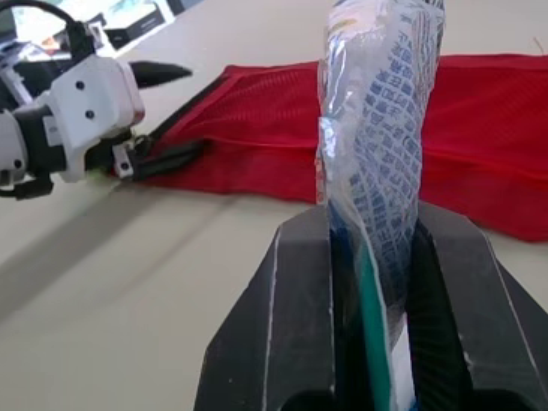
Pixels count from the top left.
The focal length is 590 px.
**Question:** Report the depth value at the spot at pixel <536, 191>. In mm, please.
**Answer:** 292mm

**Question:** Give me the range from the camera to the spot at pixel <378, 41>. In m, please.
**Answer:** 0.078m

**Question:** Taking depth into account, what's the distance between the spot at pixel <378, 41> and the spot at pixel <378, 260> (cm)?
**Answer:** 2.9cm

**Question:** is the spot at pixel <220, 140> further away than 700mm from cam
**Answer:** no

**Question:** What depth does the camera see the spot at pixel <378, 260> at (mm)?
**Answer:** 75mm

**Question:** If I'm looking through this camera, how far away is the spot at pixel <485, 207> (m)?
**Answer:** 0.298m

